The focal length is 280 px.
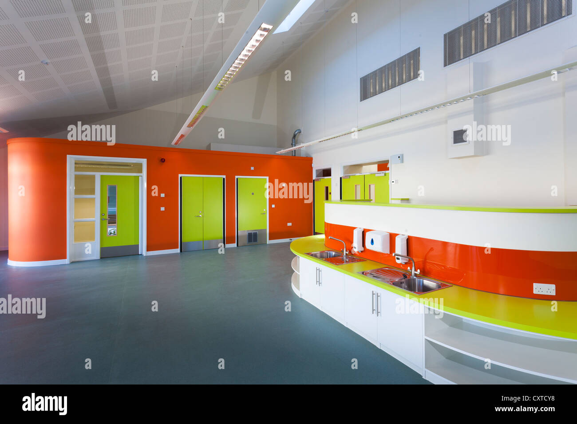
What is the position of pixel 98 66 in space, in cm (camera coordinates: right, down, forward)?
(-347, -266, 512)

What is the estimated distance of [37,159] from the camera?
635 centimetres

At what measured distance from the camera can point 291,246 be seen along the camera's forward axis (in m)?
4.80

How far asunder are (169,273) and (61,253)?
3016mm

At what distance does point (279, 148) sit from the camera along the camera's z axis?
11.7 metres

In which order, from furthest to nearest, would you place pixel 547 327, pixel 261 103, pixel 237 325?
pixel 261 103 → pixel 237 325 → pixel 547 327

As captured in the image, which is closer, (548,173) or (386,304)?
(386,304)

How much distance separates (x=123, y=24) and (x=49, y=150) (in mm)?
4004

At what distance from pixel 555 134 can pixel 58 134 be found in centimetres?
1235

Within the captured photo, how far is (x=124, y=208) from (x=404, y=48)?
322 inches

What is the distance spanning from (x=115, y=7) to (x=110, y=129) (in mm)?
6821

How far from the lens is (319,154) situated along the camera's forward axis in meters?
9.98

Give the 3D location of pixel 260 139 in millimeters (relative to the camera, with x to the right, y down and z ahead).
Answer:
(-1227, -3139, 12180)

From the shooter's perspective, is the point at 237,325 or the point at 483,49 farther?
the point at 483,49

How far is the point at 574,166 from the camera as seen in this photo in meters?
4.07

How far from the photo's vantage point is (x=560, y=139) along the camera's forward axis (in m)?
4.21

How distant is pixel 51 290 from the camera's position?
188 inches

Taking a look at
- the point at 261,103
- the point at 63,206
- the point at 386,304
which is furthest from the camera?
the point at 261,103

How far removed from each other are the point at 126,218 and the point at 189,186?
6.06ft

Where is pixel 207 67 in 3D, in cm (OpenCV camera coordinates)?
(-223, -396, 766)

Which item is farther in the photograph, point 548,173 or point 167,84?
point 167,84

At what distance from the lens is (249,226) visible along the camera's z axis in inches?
363

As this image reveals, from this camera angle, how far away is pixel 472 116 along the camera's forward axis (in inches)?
203
